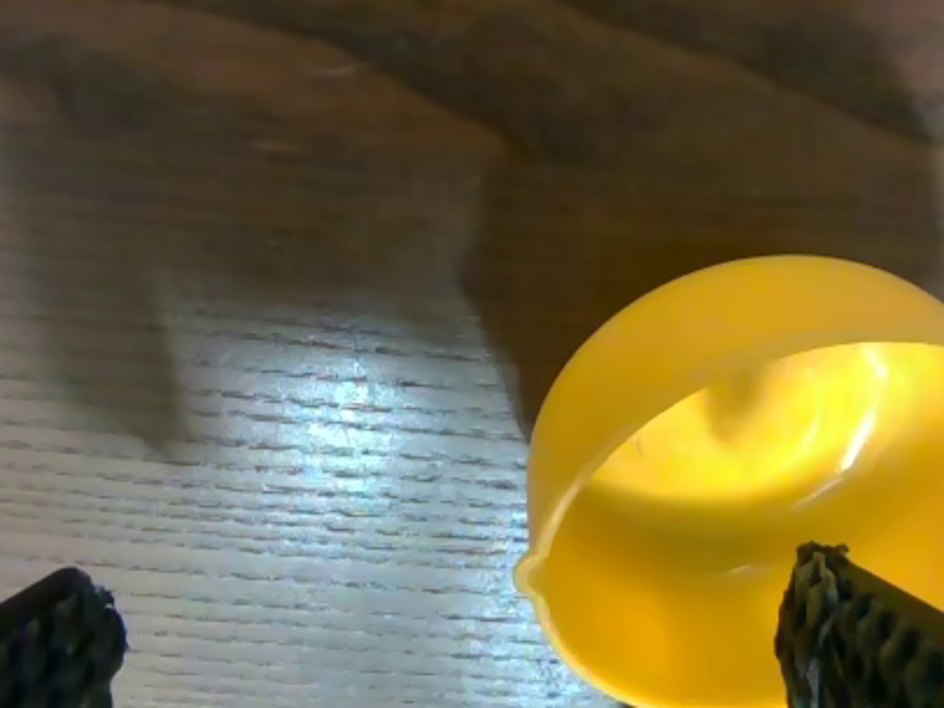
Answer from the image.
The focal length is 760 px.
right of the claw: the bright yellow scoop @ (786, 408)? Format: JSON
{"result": true}

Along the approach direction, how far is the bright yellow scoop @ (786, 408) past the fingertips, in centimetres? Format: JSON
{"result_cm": 2.4}

